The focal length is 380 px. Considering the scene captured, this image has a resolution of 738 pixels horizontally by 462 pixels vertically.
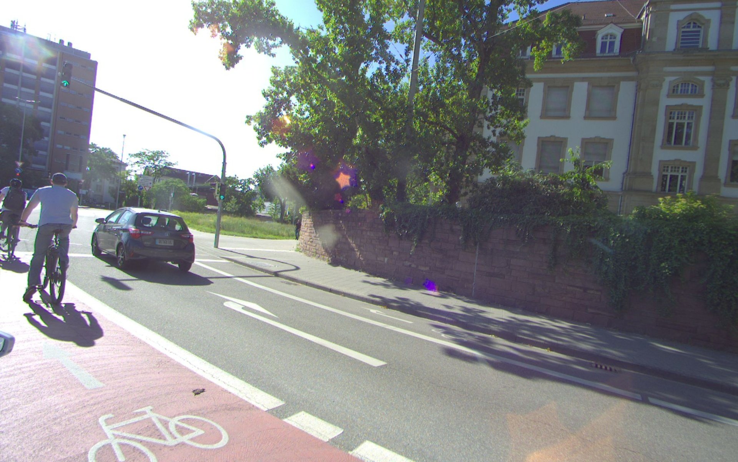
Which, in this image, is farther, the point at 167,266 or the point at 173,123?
the point at 173,123

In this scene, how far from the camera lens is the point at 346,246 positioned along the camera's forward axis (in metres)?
16.2

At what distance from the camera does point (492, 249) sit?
10922 mm

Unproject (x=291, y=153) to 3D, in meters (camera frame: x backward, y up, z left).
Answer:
(-18.43, 4.12, 3.83)

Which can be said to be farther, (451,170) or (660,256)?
(451,170)

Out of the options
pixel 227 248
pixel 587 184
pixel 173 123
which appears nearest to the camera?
pixel 587 184

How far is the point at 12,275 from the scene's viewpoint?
708cm

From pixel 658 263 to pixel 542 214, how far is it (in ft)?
9.18

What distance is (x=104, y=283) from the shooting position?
750 cm

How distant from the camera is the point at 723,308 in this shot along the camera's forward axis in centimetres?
784

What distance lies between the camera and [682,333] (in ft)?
27.2

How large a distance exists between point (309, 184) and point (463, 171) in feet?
24.2

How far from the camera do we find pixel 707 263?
26.5 ft

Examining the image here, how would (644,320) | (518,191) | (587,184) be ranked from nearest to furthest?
1. (644,320)
2. (518,191)
3. (587,184)

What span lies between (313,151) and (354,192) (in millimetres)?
3019

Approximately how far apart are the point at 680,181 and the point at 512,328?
26.0 m

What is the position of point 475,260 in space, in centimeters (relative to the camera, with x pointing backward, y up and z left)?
(-1123, -54, -311)

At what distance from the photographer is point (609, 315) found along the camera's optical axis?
9000 mm

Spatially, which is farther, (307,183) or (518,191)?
(307,183)

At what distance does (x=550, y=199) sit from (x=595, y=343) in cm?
431

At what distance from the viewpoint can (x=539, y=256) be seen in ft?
32.9

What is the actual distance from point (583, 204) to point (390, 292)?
5.75 m

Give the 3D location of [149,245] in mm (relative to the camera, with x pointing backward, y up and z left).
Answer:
(-9267, -104, 5400)
